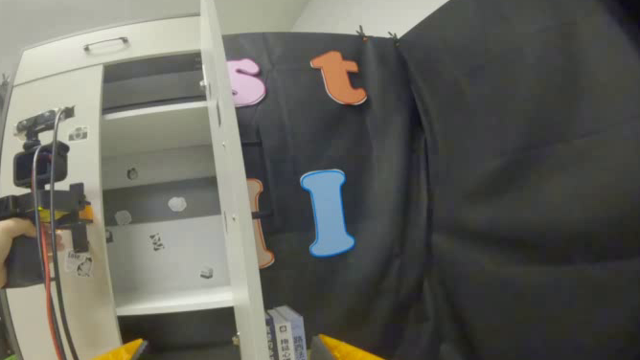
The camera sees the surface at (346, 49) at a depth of 48.4 cm.
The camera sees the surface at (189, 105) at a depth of 23.8 cm.
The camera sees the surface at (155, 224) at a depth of 28.9 cm.
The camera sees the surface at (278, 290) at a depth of 36.5 cm.
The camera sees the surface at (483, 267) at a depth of 36.2 cm.
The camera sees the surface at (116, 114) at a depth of 21.3 cm.
